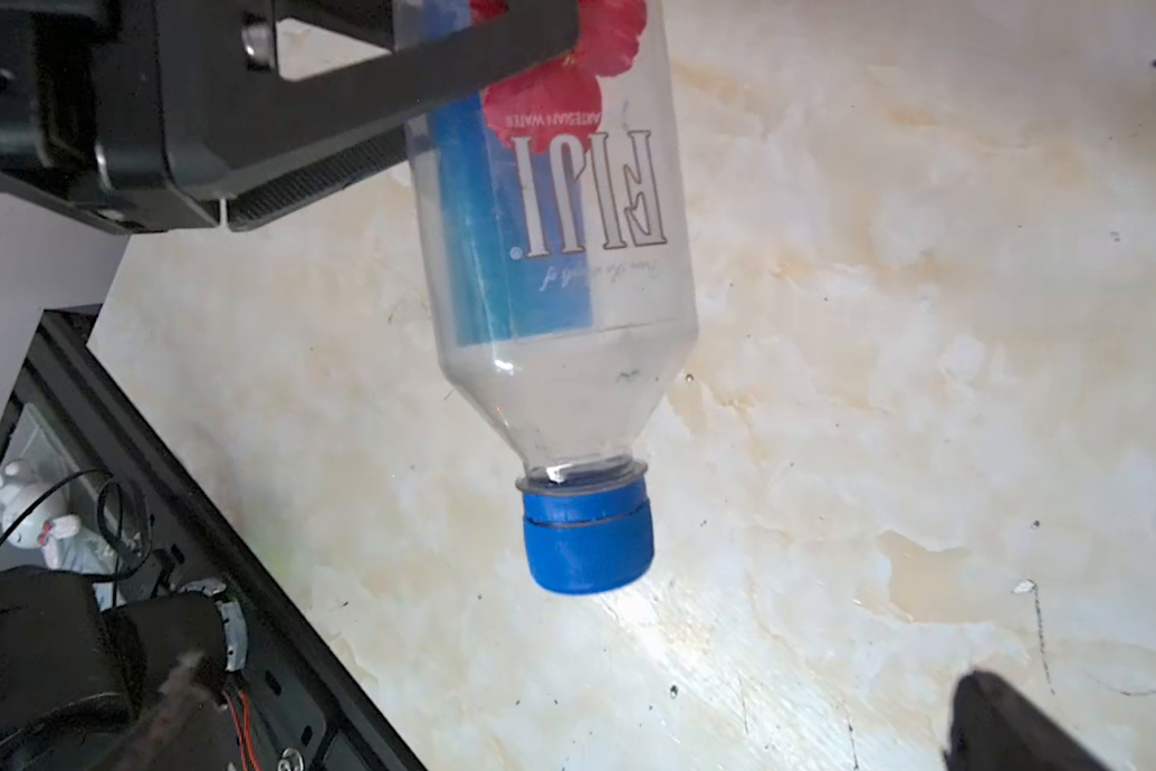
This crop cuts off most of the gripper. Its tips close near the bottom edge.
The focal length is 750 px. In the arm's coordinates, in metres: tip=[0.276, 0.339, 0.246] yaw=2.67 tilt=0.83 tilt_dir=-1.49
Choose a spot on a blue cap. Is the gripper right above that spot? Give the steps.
Blue cap: at (589, 522)
Where the gripper would land: (869, 545)
Offset right in the picture: about -0.031 m
Offset up in the picture: about 0.018 m
Picture right, in the arm's axes = (cos(yaw), sin(yaw)) = (cos(2.67), sin(2.67)) = (-0.891, 0.454)
Picture up, in the arm's axes = (-sin(yaw), cos(yaw)) = (-0.454, -0.891)
Move = offset right * picture right + offset up * picture up = -0.031 * (-0.891, 0.454) + 0.018 * (-0.454, -0.891) = (0.019, -0.030) m
New position = tip + move = (0.276, 0.339) + (0.019, -0.030) = (0.295, 0.309) m
Length of the move = sqrt(0.019^2 + (-0.030)^2) = 0.036 m
Lined up (within 0.02 m)? 0.036 >= 0.02, so no
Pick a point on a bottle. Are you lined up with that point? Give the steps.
Bottle: at (544, 168)
Where the gripper would land: (869, 545)
Offset right in the picture: about -0.029 m
Offset up in the picture: about 0.087 m
Picture right, in the arm's axes = (cos(yaw), sin(yaw)) = (cos(2.67), sin(2.67)) = (-0.891, 0.454)
Picture up, in the arm's axes = (-sin(yaw), cos(yaw)) = (-0.454, -0.891)
Move = offset right * picture right + offset up * picture up = -0.029 * (-0.891, 0.454) + 0.087 * (-0.454, -0.891) = (-0.014, -0.091) m
New position = tip + move = (0.276, 0.339) + (-0.014, -0.091) = (0.262, 0.248) m
Length of the move = sqrt((-0.014)^2 + (-0.091)^2) = 0.092 m
Lined up (within 0.02 m)? 0.092 >= 0.02, so no
